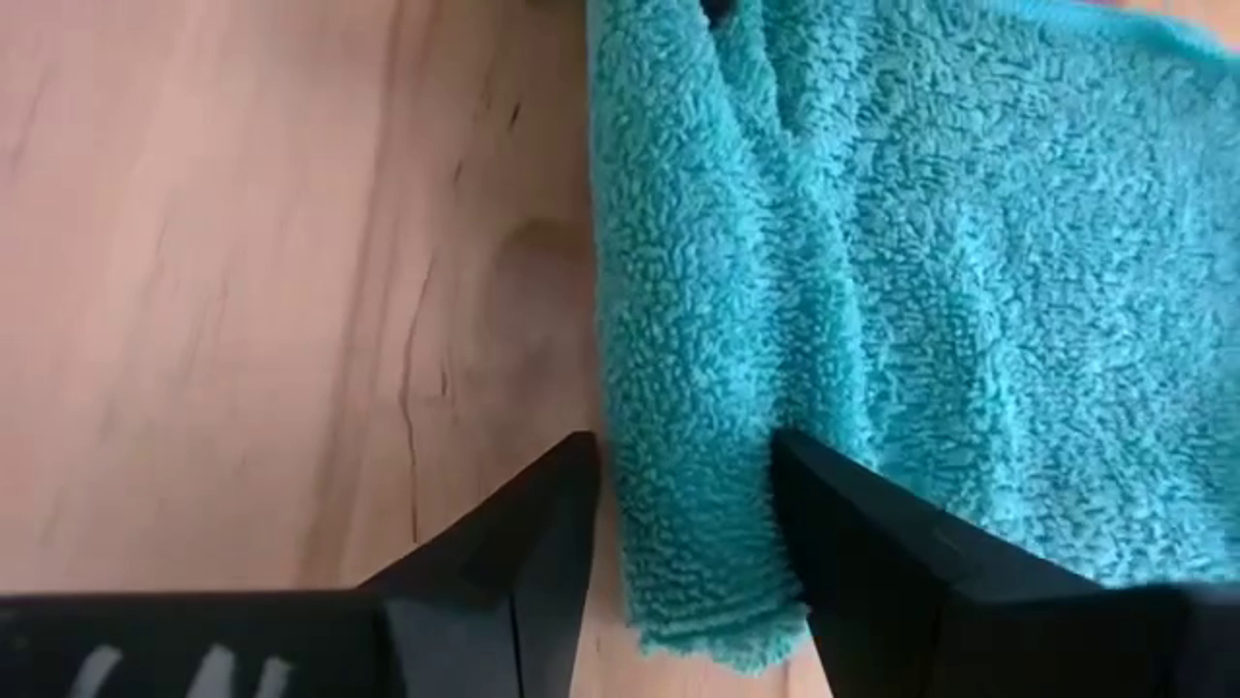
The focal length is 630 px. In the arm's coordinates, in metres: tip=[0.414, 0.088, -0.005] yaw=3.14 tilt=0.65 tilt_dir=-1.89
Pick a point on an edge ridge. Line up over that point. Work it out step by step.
Edge ridge: pixel (688, 466)
Going straight down, the gripper lands at: (683, 458)
Offset right in the picture ≈ -0.003 m
Offset up in the picture ≈ -0.002 m
Picture right, in the arm's axes = (cos(yaw), sin(yaw)) = (cos(3.14), sin(3.14)) = (-1.000, 0.002)
Picture up, in the arm's axes = (-sin(yaw), cos(yaw)) = (-0.002, -1.000)
Move = offset right × picture right + offset up × picture up = -0.003 × (-1.000, 0.002) + (-0.002) × (-0.002, -1.000) = (0.003, 0.002) m
New position = tip + move = (0.414, 0.088) + (0.003, 0.002) = (0.417, 0.090) m
Distance to move = √(0.003² + 0.002²) = 0.004 m
Lined up already (within 0.02 m)? 0.004 < 0.02, so yes
